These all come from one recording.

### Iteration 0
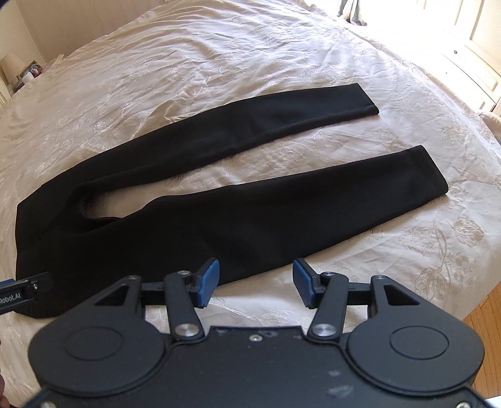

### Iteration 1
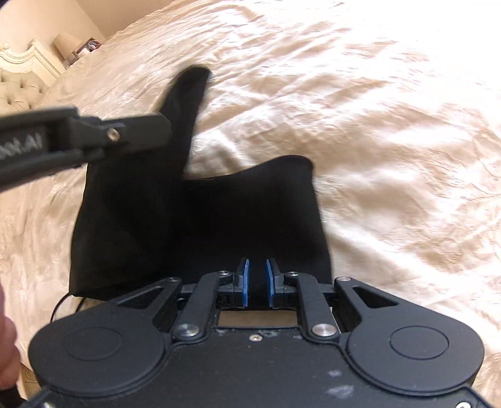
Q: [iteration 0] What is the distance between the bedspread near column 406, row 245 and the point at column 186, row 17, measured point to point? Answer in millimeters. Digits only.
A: 1132
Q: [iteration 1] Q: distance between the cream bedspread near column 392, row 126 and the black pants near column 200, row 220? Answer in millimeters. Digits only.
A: 221
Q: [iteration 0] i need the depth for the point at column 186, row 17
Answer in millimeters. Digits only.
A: 749
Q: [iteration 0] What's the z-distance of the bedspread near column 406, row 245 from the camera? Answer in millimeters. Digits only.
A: 259
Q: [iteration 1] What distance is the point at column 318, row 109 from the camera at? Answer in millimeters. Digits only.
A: 244
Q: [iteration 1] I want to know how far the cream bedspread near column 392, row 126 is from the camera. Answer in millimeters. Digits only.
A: 206
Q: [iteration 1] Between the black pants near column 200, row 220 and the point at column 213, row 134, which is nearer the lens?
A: black pants near column 200, row 220
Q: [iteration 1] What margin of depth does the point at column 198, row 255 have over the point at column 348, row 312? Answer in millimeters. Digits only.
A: 128
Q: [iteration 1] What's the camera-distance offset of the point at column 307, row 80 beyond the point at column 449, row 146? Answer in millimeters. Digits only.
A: 93
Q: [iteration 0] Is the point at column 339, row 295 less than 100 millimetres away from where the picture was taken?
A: Yes.
